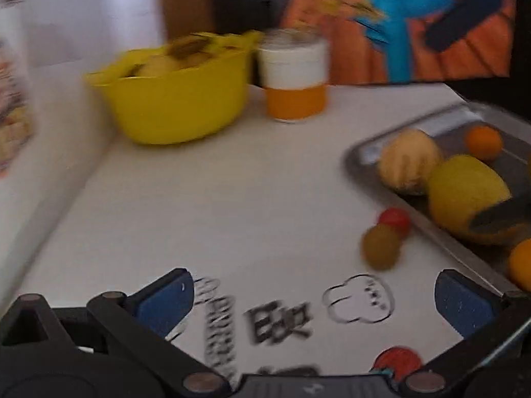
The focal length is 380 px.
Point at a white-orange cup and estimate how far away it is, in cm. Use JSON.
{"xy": [292, 57], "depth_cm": 40.3}
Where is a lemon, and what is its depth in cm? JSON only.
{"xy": [463, 187], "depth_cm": 23.1}
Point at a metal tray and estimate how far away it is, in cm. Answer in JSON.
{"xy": [480, 263], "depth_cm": 21.4}
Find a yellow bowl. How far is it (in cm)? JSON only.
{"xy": [187, 103], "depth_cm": 37.1}
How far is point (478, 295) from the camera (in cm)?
10.6
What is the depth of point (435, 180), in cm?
25.0
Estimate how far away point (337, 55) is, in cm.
77.7
